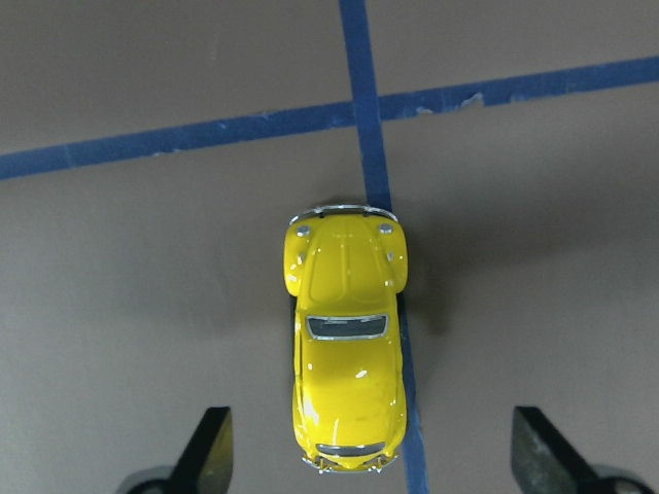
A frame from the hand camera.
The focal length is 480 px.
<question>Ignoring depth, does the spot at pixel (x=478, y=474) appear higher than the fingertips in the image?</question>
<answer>no</answer>
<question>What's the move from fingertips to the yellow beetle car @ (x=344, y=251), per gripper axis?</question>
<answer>0.8cm to the left, 5.6cm up, 0.7cm forward</answer>
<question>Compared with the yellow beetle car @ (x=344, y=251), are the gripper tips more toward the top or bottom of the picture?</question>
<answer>bottom</answer>
